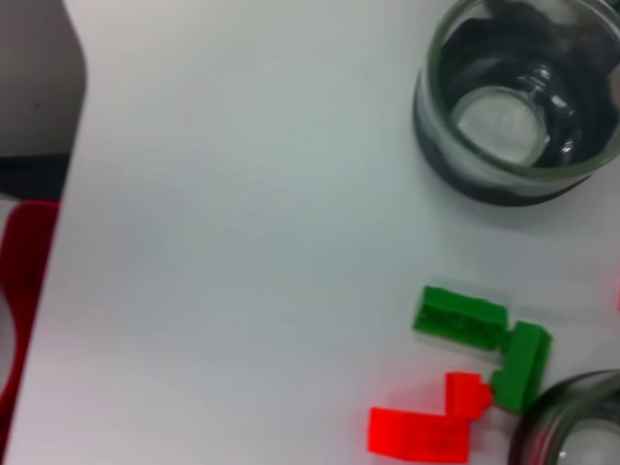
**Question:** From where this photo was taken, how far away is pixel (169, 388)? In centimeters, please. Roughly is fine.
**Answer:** 23

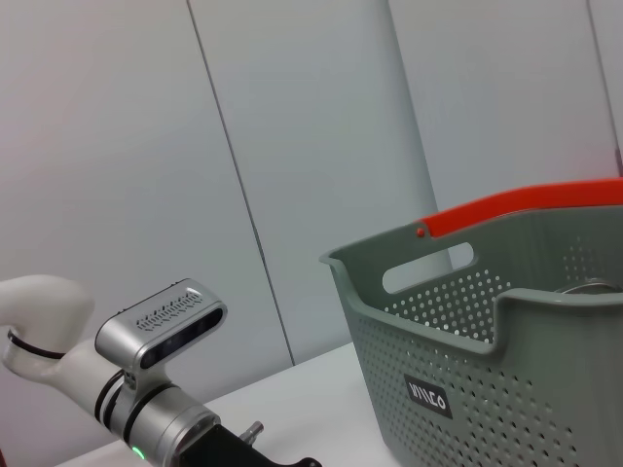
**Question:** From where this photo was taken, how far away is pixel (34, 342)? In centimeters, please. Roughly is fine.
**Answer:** 52

